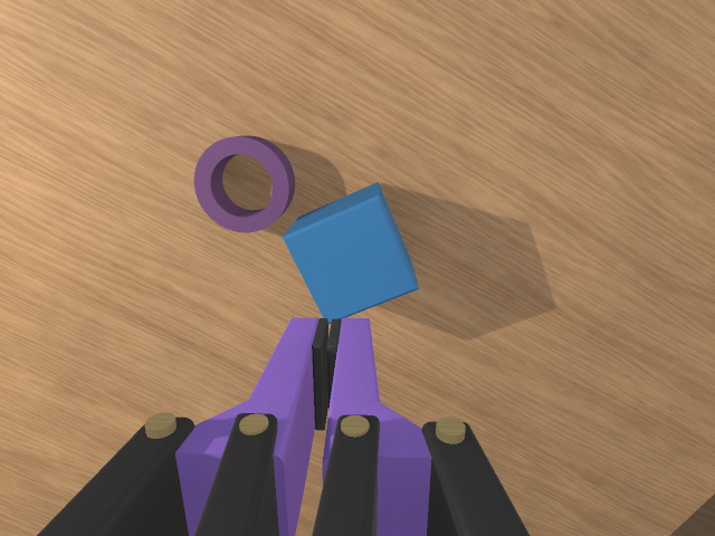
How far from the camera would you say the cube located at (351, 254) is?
around 20.1 centimeters
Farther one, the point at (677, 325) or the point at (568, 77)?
the point at (677, 325)
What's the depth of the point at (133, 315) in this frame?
around 26.9 centimeters
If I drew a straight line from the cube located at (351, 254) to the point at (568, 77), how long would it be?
around 14.2 centimeters
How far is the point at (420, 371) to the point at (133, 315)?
around 18.2 centimeters
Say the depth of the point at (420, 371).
around 27.5 centimeters
